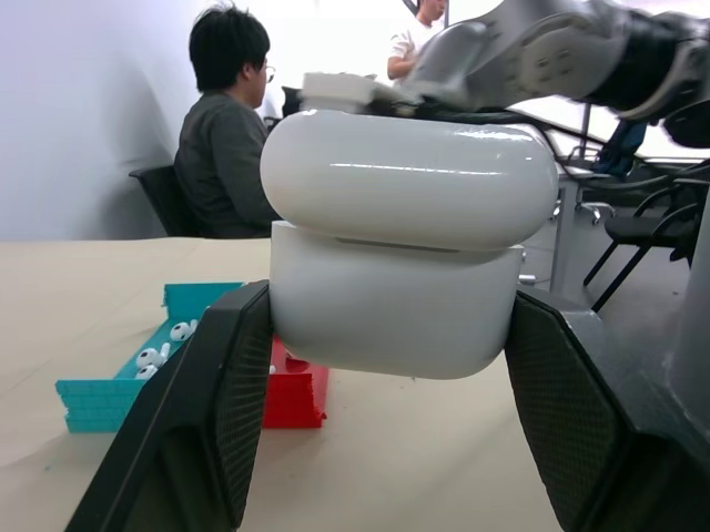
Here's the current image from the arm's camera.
Query: What's the range from the camera to the seated person seen at (227,145)?
1) 46.9 centimeters
2) 100.8 centimeters
Result: 2)
Query: Tell me the distance from the viewpoint to the case seen at (411,237).
1) 8.0 centimeters
2) 3.8 centimeters
3) 1.8 centimeters
Result: 1)
Query: For this image, determine the depth of the spot at (336,236).
1) 12.5 centimeters
2) 8.3 centimeters
Result: 2)
